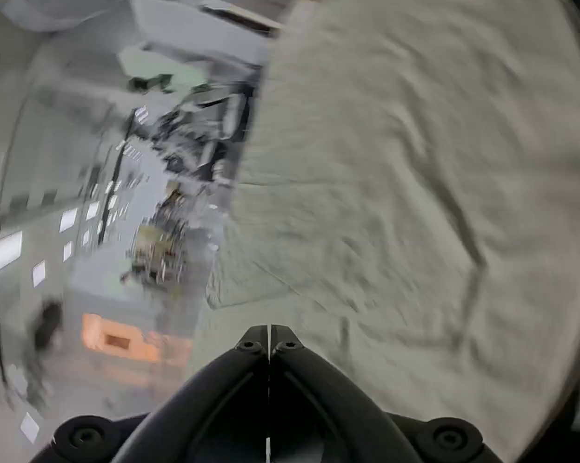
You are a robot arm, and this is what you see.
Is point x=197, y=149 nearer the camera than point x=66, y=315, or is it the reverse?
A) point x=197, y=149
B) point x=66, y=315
A)
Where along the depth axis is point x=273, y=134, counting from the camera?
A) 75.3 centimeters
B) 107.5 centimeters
A)
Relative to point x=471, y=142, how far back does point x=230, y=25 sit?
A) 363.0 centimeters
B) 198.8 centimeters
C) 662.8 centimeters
B)
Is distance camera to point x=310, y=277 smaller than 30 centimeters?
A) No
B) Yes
A)
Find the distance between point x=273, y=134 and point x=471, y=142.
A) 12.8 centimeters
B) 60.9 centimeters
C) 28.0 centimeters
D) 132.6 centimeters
B)
